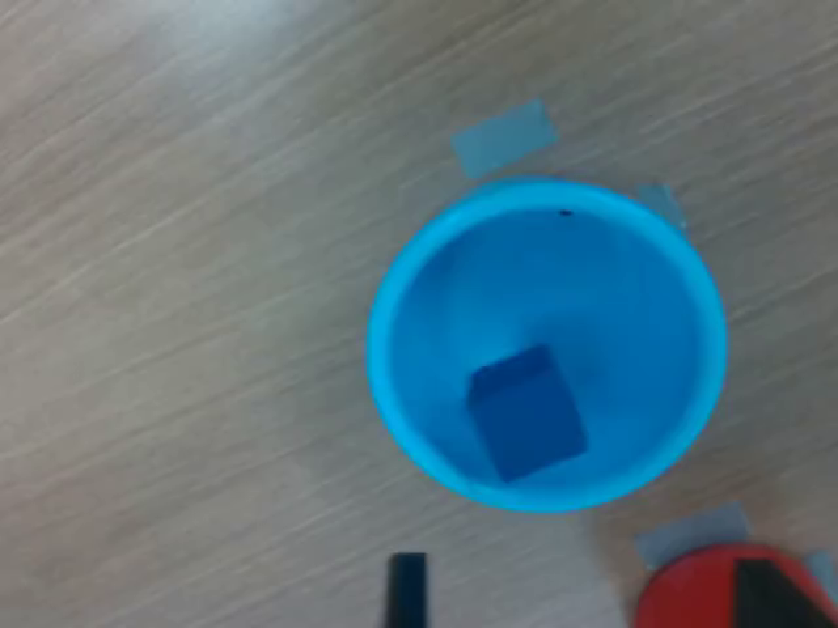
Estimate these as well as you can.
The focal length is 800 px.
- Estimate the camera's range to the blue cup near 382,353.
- 23.3 cm
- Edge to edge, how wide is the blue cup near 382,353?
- 10.0 cm
